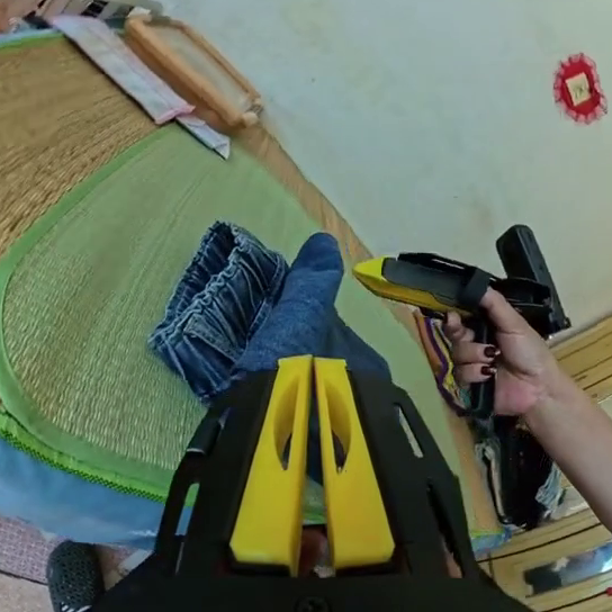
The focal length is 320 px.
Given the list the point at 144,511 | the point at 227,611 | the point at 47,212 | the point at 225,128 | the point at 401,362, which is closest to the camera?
the point at 227,611

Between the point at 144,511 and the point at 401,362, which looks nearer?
the point at 144,511

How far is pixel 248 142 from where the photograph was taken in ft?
3.531

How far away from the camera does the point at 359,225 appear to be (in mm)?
1683

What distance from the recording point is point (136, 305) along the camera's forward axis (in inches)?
14.03

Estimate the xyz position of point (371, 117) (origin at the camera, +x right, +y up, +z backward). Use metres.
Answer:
(0.280, 0.848, -1.292)

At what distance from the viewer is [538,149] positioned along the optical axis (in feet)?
4.301

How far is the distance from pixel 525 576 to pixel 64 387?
116.85 inches

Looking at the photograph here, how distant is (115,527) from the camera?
228 millimetres

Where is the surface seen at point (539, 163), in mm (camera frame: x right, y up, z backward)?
(1220, 831, -1367)

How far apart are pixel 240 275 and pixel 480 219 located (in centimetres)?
170.6

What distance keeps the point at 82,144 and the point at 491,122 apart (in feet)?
5.271

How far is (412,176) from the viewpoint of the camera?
1.486 m

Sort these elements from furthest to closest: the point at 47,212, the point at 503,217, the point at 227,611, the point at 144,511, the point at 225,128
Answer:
the point at 503,217
the point at 225,128
the point at 47,212
the point at 144,511
the point at 227,611

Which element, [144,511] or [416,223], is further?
[416,223]

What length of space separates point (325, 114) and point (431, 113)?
47.0 centimetres

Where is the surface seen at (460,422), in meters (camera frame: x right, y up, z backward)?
(1.002, -0.710, -1.790)

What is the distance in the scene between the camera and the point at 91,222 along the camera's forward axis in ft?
1.181

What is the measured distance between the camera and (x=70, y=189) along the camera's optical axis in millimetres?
356

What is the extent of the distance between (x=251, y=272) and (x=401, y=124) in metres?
1.295

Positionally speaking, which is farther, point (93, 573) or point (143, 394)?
point (93, 573)

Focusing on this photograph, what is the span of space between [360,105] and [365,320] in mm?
940

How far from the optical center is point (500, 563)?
163.7 centimetres
